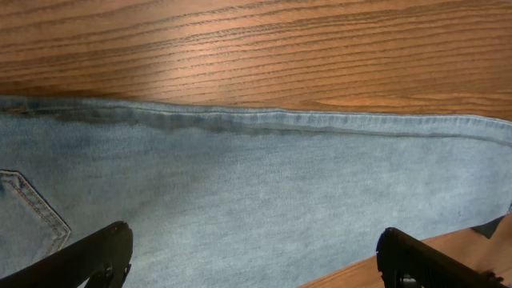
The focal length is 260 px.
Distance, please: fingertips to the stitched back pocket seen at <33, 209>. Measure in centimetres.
around 21.3 centimetres

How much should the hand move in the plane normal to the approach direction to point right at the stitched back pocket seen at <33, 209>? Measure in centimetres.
18.0 centimetres left / 6.6 centimetres down

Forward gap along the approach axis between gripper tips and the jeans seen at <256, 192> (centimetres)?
around 15.7 centimetres

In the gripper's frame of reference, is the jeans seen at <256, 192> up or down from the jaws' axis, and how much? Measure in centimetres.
9.6 centimetres down

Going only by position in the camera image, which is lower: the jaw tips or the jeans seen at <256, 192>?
the jaw tips

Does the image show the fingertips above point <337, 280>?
yes

